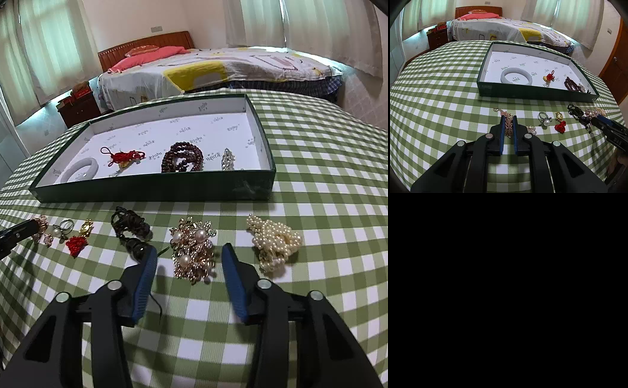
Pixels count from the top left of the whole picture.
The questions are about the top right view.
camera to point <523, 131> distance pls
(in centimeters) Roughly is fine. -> That's 8cm.
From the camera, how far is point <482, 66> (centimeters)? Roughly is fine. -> Depth: 17cm.
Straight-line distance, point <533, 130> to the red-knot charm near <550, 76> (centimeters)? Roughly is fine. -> approx 14cm
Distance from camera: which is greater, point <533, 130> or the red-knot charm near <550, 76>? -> Farther: the red-knot charm near <550, 76>
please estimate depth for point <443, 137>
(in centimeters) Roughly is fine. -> That's 10cm.
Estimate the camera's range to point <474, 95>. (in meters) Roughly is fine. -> About 0.16m.
